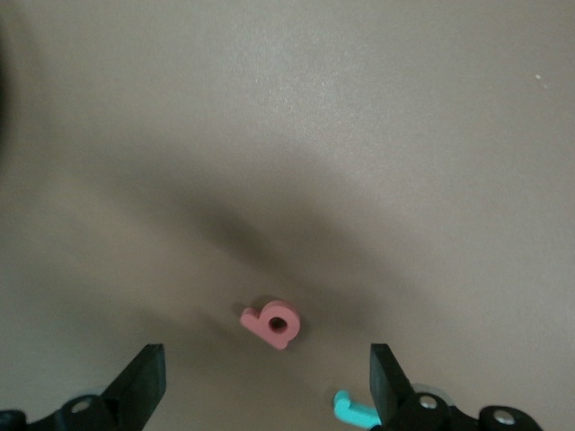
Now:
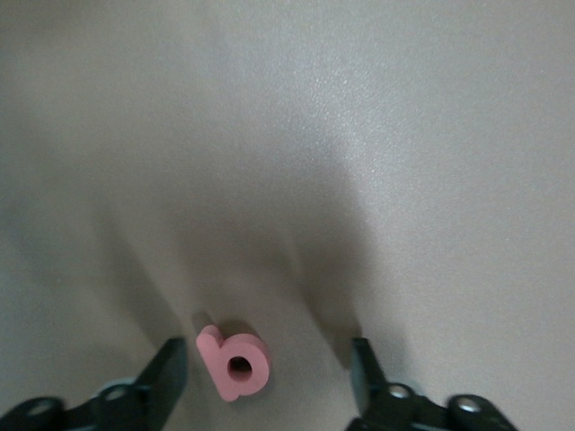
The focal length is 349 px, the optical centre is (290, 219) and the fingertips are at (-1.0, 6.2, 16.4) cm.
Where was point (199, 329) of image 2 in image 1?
[240, 314]
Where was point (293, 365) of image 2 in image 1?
[320, 312]
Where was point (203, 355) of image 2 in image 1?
[250, 328]
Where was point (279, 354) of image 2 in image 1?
[305, 306]
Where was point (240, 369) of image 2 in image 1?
[279, 326]
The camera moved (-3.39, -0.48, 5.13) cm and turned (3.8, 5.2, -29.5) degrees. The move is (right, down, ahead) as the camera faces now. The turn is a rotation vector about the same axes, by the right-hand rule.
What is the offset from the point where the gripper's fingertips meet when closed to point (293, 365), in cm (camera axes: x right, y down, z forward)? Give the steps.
Same point in image 1: (320, 312)
Lens distortion: small
Corrected for the turn = (320, 312) rotated by (-3.8, -5.2, 29.5) degrees = (233, 331)
Parallax in x = 233 − 293 = -60 px
Pixels from centre = 233 − 290 = -57 px
Depth = (focal length × move right − pixels from centre × move ahead) ÷ parallax = (349 × (-3.39) − (-57) × 5.13) ÷ (-60) = (-1183.11 − (-292.41)) ÷ (-60) = -890.7 ÷ (-60) = 14.8 cm
Right of the camera = (x − centre x) × depth ÷ focal length = (293 − 290) × 14.8 ÷ 349 = 0.1 cm
Down from the camera = (y − centre y) × depth ÷ focal length = (365 − 219) × 14.8 ÷ 349 = 6.2 cm
From the fingertips = (right, down, depth) − fingertips = (0.1, 6.2, 14.8) − (-1.0, 6.2, 16.4) = (1.1, 0.0, -1.6) cm
If I closed now, would that point be between the fingertips? yes
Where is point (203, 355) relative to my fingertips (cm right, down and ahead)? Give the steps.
Same point in image 1: (250, 328)
Lens distortion: small
Corrected for the turn = (250, 328) rotated by (-3.8, -5.2, 29.5) degrees = (161, 312)
Parallax in y = 312 − 355 = -43 px
Pixels from centre = 312 − 219 = 93 px
Depth = (focal length × move down − pixels from centre × move ahead) ÷ parallax = (349 × (-0.48) − 93 × 5.13) ÷ (-43) = (-167.52 − 477.09) ÷ (-43) = -644.61 ÷ (-43) = 15.0 cm
Right of the camera = (x − centre x) × depth ÷ focal length = (203 − 290) × 15.0 ÷ 349 = -3.7 cm
Down from the camera = (y − centre y) × depth ÷ focal length = (355 − 219) × 15.0 ÷ 349 = 5.8 cm
From the fingertips = (right, down, depth) − fingertips = (-3.7, 5.8, 15.0) − (-1.0, 6.2, 16.4) = (-2.7, -0.4, -1.4) cm
If I closed now, would that point be between the fingertips? maybe
